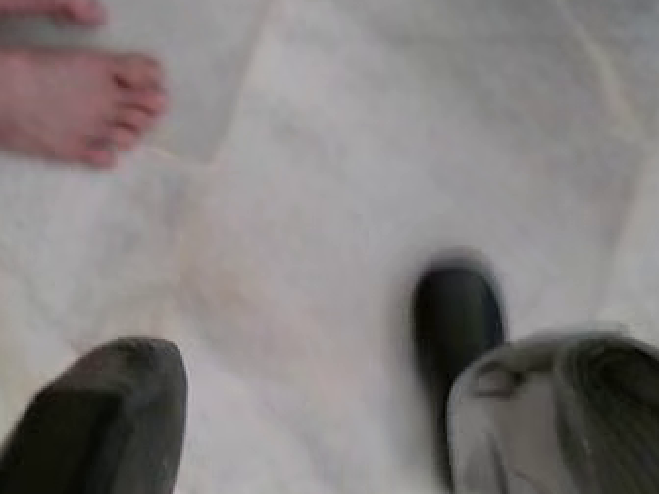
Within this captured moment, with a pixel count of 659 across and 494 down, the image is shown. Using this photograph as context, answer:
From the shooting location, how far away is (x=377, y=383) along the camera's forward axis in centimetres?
63.3

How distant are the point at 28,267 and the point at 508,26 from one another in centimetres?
44.2

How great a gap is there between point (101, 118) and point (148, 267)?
126mm

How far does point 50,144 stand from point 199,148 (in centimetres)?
12.0

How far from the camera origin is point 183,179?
659mm

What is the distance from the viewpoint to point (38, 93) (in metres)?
0.627

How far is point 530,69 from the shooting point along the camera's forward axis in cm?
64.6

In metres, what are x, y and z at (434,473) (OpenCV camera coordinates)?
(0.083, 0.181, 0.623)

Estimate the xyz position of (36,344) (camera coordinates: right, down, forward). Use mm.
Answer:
(-249, 83, 661)

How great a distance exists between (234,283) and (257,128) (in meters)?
0.128

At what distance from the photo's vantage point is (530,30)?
649 mm

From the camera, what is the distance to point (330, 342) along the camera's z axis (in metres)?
0.639

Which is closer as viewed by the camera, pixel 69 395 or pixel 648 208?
pixel 69 395

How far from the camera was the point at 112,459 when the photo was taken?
0.067 metres

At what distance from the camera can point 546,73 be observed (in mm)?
645

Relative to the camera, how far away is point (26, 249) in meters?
0.667

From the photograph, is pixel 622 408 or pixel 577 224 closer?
pixel 622 408

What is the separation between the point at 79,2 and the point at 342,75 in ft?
0.719

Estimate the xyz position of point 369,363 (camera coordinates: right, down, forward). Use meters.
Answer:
(0.031, 0.095, 0.635)

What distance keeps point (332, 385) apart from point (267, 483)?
0.315ft

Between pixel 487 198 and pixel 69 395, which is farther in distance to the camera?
pixel 487 198
